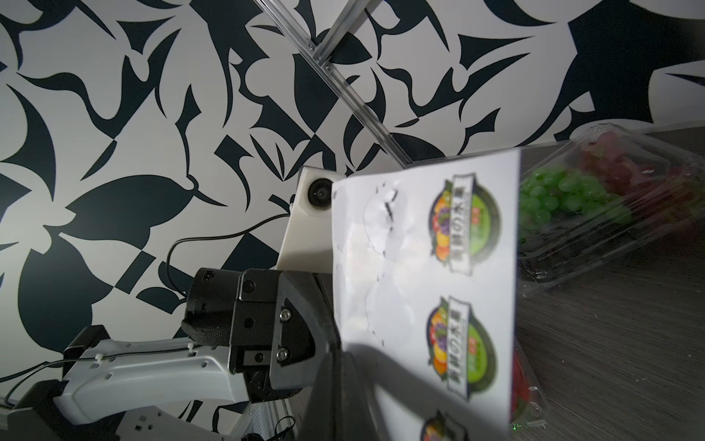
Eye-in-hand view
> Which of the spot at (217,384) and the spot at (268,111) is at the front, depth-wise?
The spot at (217,384).
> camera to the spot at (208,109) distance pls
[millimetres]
600 millimeters.
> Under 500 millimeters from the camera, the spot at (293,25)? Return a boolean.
False
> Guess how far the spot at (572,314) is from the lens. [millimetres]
301 millimeters.
